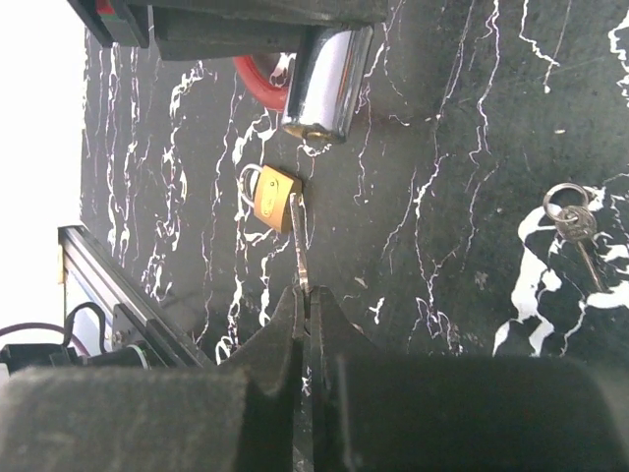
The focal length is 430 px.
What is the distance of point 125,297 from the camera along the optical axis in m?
0.51

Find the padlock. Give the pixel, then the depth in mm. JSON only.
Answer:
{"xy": [272, 197], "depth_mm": 275}

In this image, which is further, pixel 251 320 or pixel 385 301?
pixel 251 320

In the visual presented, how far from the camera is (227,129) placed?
324 mm

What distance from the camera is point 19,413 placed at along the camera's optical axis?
3.2 cm

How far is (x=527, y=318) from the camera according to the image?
18.1 centimetres

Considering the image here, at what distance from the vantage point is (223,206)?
0.34m

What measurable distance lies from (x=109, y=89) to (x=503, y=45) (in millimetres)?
445

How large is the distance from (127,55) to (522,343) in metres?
0.45

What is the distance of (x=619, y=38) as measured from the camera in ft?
0.49

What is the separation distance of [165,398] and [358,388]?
1.5cm

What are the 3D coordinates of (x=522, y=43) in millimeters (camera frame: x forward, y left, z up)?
(173, -85, 78)

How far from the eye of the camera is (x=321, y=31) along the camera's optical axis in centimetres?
14.1

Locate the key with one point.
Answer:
(299,247)

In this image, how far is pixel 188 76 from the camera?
0.36 meters

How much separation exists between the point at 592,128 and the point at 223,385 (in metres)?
0.17

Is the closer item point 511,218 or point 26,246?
point 511,218

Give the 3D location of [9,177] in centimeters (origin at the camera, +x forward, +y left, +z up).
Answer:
(57.9, 41.7, 8.0)

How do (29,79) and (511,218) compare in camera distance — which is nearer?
(511,218)
